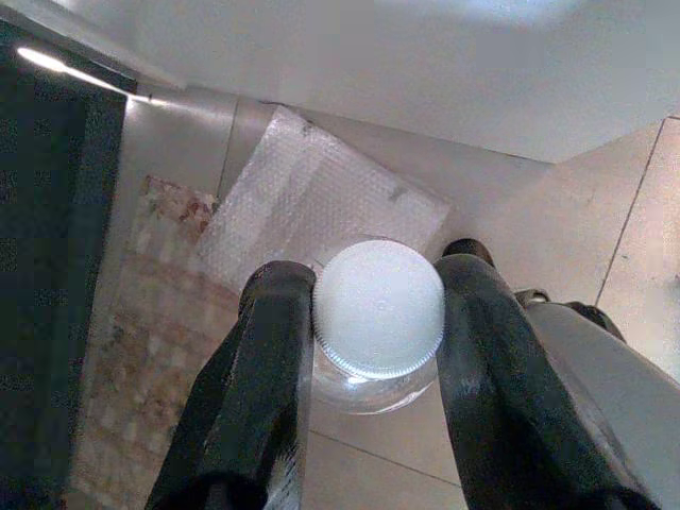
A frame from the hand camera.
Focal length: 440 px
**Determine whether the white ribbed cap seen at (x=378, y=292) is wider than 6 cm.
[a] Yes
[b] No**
b

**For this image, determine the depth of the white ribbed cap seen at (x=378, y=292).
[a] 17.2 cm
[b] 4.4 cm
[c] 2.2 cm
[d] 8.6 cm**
d

